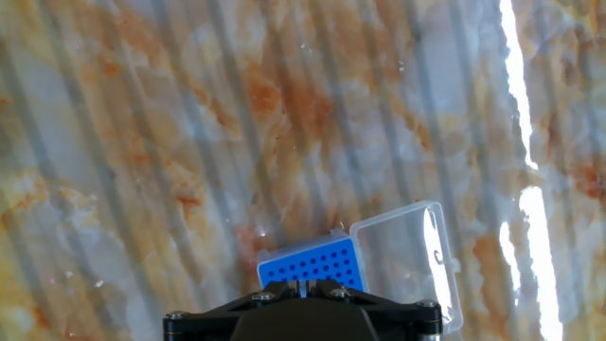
Estimate, in the real 3D scene, the distance from pixel (285, 62) to pixel (246, 239).
[a] 155 mm
[b] 610 mm
[c] 307 mm
[a] 155 mm
How far does pixel (562, 94) lie from the point of view of this shot?
[a] 95 mm
[b] 407 mm
[c] 197 mm
[b] 407 mm
How far away from the viewer does pixel (246, 239) sit?
[a] 628 mm
[b] 1052 mm
[c] 374 mm
[c] 374 mm
Find the distance between pixel (578, 199) and the camera.
[a] 428 mm
[b] 261 mm
[a] 428 mm
